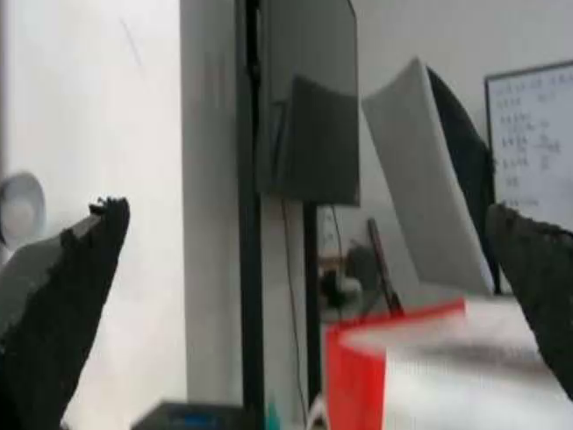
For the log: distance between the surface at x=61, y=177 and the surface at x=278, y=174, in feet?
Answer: 1.8
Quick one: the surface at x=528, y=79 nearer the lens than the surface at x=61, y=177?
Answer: no
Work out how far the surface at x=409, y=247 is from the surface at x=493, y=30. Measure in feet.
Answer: 4.5
